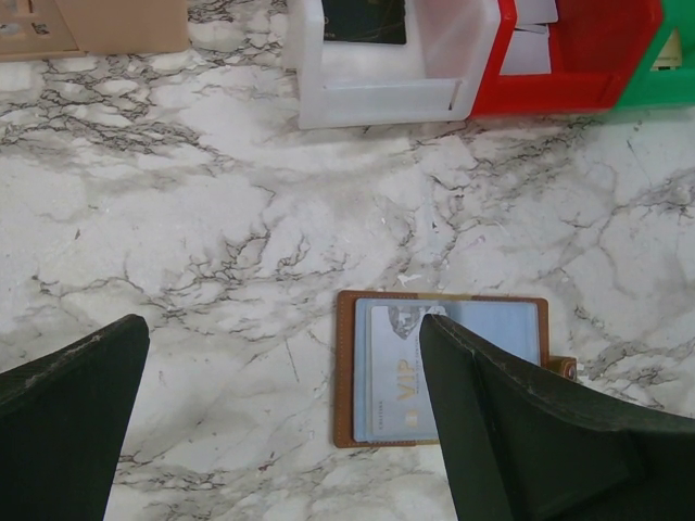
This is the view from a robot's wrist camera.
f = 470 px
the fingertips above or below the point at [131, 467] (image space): above
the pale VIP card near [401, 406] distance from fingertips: 0.193 m
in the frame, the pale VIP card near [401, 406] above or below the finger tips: below
